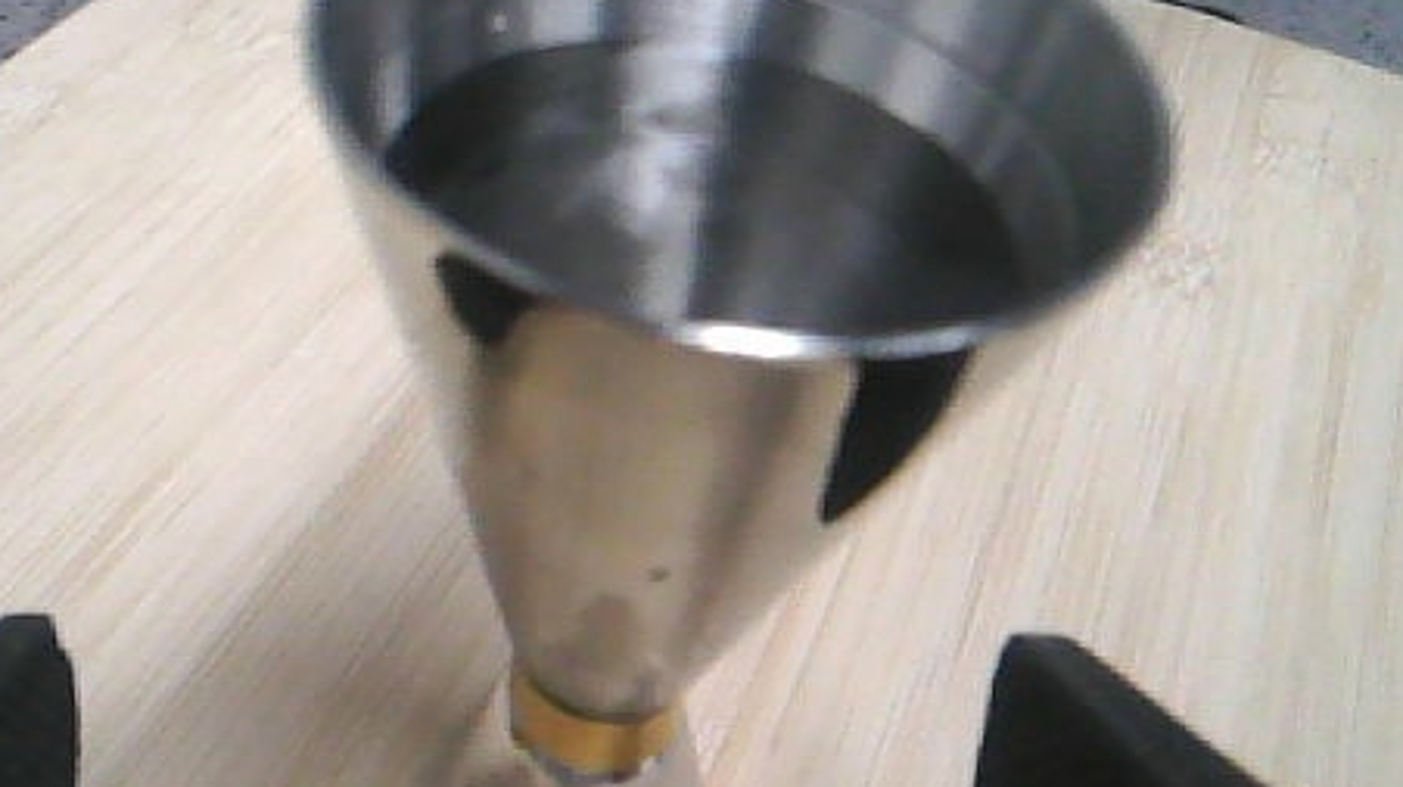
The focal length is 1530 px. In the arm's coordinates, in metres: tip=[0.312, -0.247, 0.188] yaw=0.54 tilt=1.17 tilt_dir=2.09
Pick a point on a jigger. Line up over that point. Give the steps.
Jigger: at (713, 125)
Going straight down, the gripper lands at: (535, 731)
Offset right in the picture ≈ 0.010 m
Offset up in the picture ≈ 0.028 m
Picture right, in the arm's axes = (cos(yaw), sin(yaw)) = (cos(0.54), sin(0.54)) = (0.858, 0.514)
Picture up, in the arm's axes = (-sin(yaw), cos(yaw)) = (-0.514, 0.858)
Move = offset right × picture right + offset up × picture up = 0.010 × (0.858, 0.514) + 0.028 × (-0.514, 0.858) = (-0.006, 0.029) m
Target = tip + move = (0.312, -0.247) + (-0.006, 0.029) = (0.306, -0.218) m
Length of the move = √((-0.006)² + 0.029²) = 0.030 m
Lined up before the move (within 0.02 m)? 0.030 ≥ 0.02, so no
